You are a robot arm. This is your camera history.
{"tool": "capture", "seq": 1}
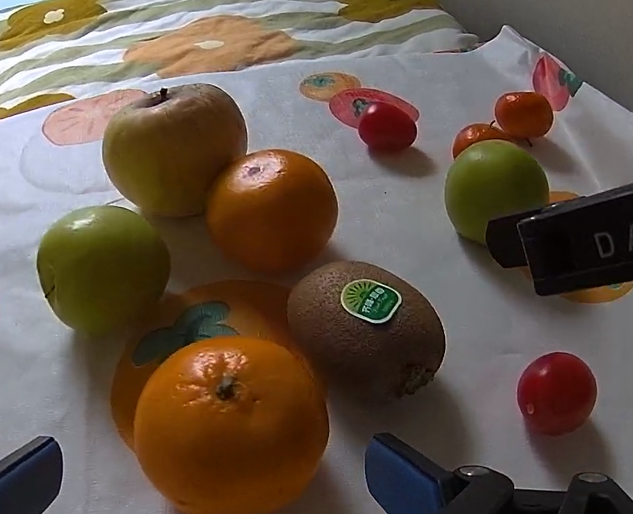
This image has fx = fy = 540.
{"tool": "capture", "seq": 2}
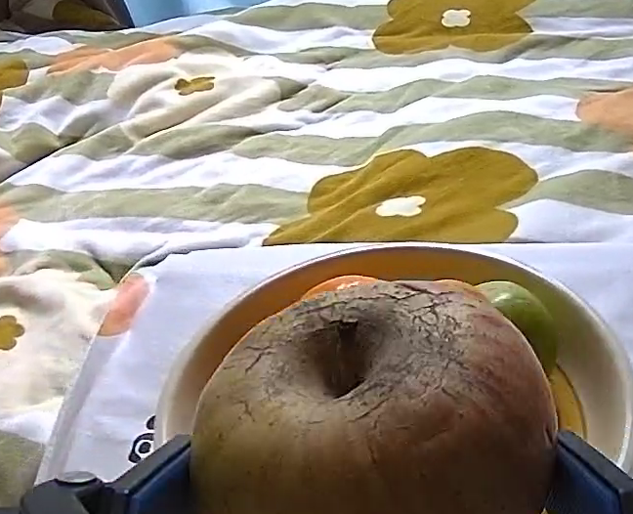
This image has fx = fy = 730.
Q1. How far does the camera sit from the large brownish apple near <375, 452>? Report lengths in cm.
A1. approximately 10.9 cm

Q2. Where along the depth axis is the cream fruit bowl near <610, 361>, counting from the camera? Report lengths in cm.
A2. approximately 28.8 cm

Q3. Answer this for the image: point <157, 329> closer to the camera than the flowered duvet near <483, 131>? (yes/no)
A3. yes

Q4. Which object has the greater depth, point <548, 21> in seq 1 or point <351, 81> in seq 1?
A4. point <548, 21> in seq 1

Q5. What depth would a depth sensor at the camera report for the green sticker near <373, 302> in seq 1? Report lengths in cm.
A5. approximately 19.0 cm

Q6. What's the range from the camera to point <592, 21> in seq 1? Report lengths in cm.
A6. approximately 82.2 cm

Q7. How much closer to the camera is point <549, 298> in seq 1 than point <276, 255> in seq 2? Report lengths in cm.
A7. 20.4 cm

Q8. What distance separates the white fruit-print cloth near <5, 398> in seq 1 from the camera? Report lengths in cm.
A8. approximately 19.5 cm

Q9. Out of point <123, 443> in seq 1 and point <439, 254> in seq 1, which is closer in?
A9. point <123, 443> in seq 1

